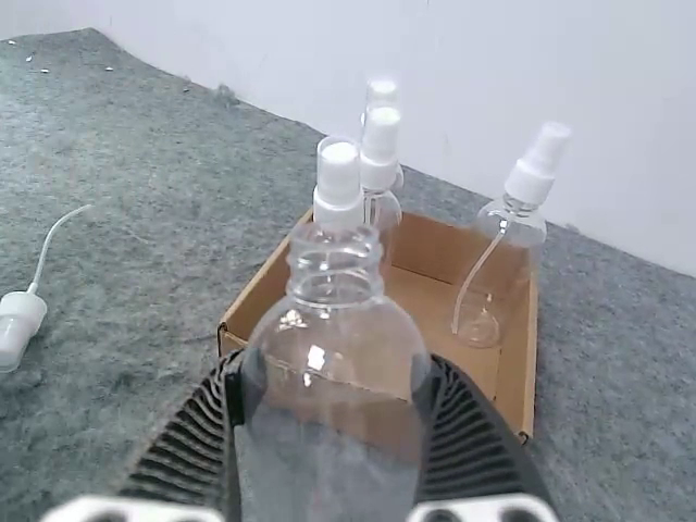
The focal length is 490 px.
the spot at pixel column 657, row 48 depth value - 36.7 cm
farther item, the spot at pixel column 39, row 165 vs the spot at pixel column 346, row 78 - The spot at pixel column 346, row 78
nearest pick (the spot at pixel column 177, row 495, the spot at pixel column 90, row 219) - The spot at pixel column 177, row 495
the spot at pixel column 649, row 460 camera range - 29.1 cm
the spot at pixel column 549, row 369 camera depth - 33.8 cm
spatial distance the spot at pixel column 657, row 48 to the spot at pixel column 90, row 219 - 45.3 cm
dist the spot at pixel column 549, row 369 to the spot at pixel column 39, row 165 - 45.2 cm
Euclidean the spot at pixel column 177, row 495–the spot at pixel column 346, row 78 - 47.7 cm
